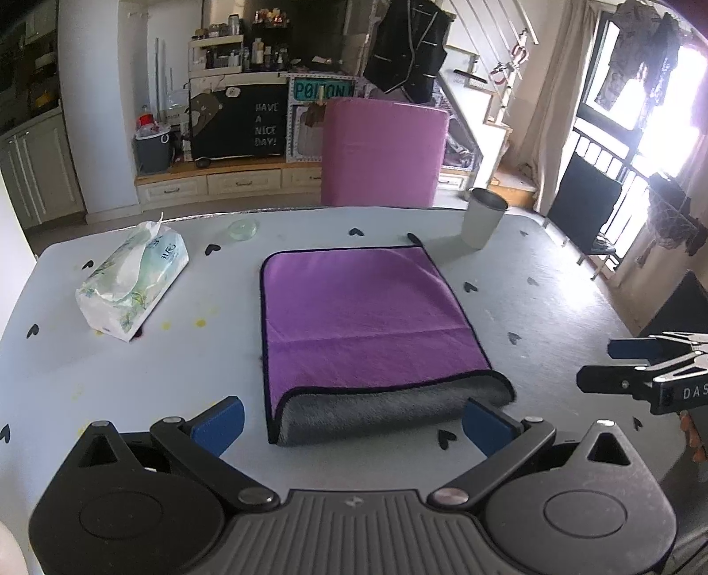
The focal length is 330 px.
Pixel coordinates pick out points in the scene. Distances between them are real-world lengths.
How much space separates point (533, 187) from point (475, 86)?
3.955ft

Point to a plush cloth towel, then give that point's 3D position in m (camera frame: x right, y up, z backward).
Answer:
(363,310), at (0.016, 0.016, -0.464)

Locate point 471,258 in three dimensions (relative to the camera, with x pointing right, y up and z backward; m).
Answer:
(0.228, 0.122, -0.598)

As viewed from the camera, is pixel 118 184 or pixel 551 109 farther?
pixel 551 109

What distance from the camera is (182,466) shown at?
72 mm

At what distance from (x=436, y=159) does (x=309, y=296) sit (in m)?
1.836

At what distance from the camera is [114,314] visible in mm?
340

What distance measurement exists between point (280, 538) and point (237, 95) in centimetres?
214.8

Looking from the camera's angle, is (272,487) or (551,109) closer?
(272,487)

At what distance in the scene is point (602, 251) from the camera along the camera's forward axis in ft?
4.982

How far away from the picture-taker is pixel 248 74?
4.767ft

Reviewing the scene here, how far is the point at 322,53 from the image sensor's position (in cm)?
167.3

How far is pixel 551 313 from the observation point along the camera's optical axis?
52.6 cm

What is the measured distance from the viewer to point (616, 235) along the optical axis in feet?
6.583

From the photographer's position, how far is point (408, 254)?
56.0cm

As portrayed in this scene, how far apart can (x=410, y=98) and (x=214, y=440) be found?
84.35 inches

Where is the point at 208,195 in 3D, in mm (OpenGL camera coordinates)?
(-949, 833, -1920)

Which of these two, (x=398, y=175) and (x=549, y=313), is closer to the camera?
(x=549, y=313)
